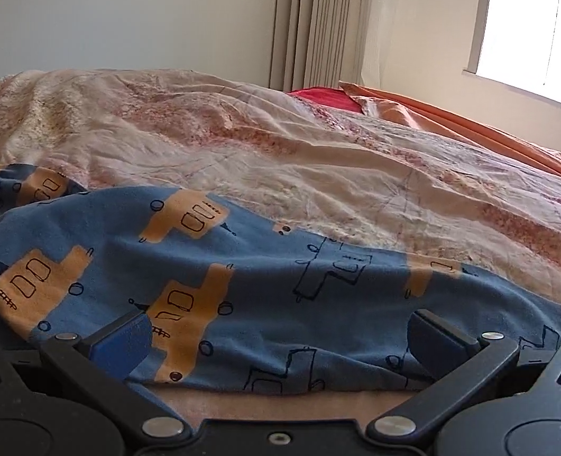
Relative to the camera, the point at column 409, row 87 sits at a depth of 2.40 meters.
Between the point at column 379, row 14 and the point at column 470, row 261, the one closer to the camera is the point at column 470, row 261.
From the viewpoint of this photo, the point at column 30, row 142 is 0.42 meters away.
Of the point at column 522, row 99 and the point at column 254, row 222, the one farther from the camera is the point at column 522, row 99.
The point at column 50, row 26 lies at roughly 1.27 meters from the camera.
